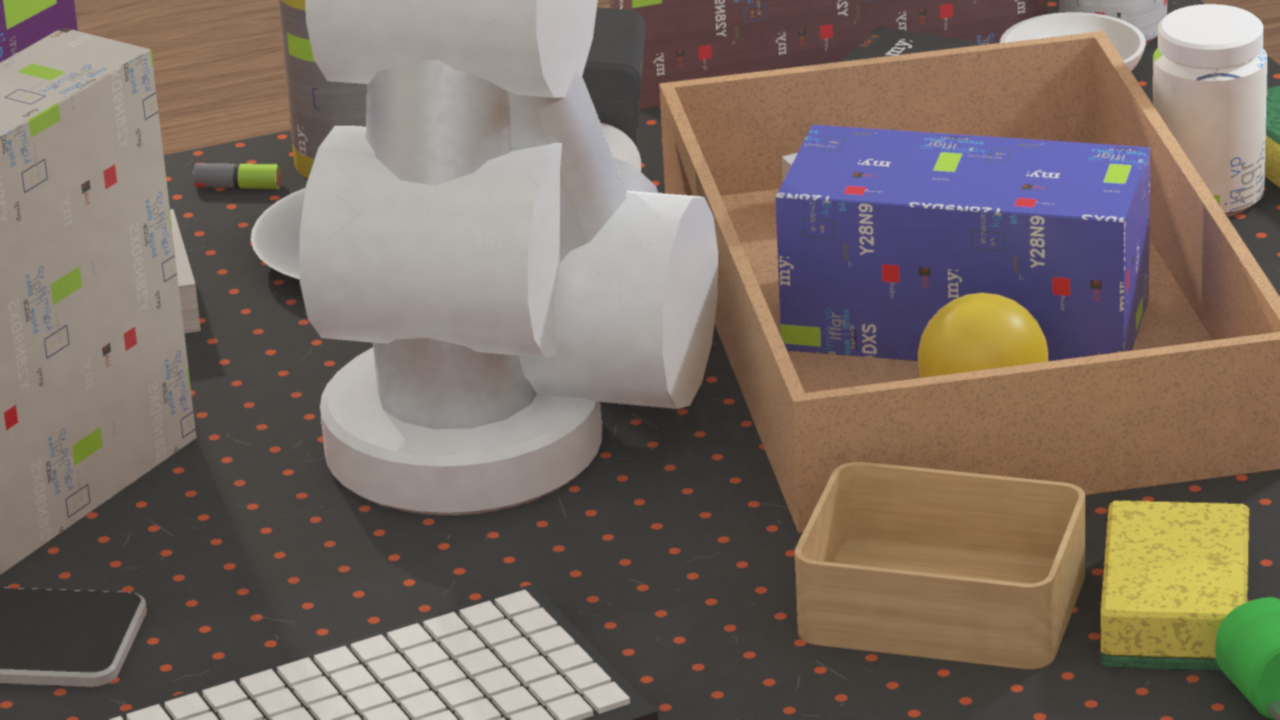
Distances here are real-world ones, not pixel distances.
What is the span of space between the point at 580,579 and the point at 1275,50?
2065 mm

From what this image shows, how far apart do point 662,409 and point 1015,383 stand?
0.221 m

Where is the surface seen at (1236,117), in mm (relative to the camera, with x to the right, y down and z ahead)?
(331, -135, 2350)

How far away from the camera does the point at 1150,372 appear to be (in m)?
2.099

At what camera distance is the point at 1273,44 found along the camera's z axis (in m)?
4.016

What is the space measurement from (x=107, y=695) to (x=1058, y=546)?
1.528 ft

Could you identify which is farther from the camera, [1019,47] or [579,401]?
[1019,47]

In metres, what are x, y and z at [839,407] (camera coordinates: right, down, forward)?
(0.098, 0.023, 2.078)

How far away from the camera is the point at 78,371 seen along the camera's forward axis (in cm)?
212.5

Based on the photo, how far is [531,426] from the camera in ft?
7.037

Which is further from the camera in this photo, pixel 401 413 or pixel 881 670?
pixel 401 413

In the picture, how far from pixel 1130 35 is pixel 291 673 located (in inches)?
31.75

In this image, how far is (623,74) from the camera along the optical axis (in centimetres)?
225.1

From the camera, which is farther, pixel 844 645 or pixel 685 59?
pixel 685 59

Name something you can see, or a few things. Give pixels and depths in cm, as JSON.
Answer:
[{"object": "tray", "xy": [941, 564], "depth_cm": 206.9}, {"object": "battery", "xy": [236, 176], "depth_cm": 247.2}]

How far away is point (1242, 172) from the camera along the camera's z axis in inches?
93.25

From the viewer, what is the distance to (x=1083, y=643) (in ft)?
6.582

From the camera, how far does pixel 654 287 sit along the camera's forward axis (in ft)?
6.937
